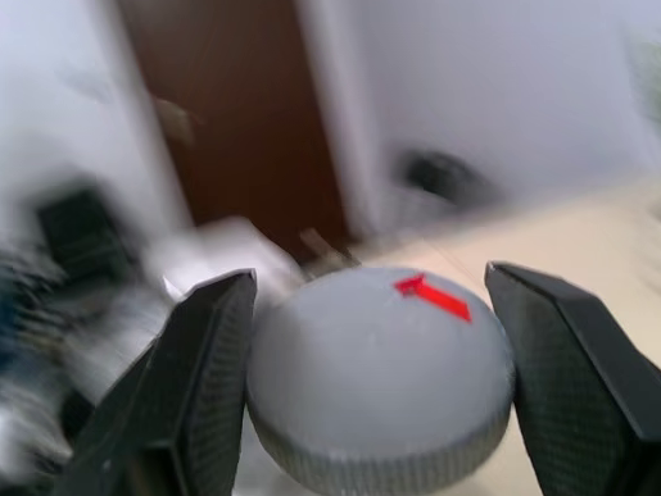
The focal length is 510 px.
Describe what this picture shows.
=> Two dark gripper fingers are on either side of a grey, round lid-like object with a red arrow on it, in front of a blurry room with a dark brown door, pale walls and a light tan surface.
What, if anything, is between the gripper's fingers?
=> A grey rounded lid or cap
What is the distance between the camera and the spot at pixel (399, 386)?
=> 7.8 centimetres
What's the camera's distance to the grey lid at (376, 382)?
=> 7.9 centimetres
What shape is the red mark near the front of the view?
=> The red mark is shaped like an arrow.
